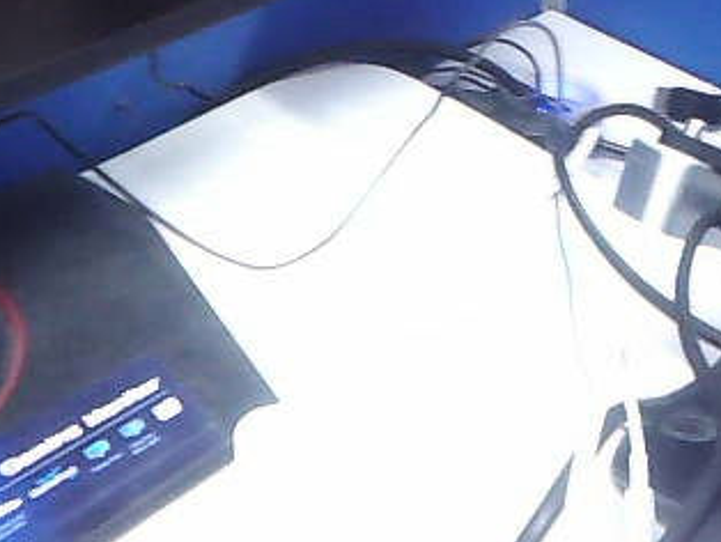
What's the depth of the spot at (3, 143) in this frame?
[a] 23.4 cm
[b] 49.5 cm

b

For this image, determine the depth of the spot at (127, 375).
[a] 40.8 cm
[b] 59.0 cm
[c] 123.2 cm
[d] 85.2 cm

a

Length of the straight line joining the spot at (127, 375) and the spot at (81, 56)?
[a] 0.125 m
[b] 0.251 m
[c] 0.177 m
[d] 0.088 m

a

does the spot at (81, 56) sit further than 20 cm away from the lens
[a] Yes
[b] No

a

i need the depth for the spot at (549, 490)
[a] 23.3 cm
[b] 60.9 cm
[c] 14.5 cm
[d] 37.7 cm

d

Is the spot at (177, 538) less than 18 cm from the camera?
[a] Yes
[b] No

b

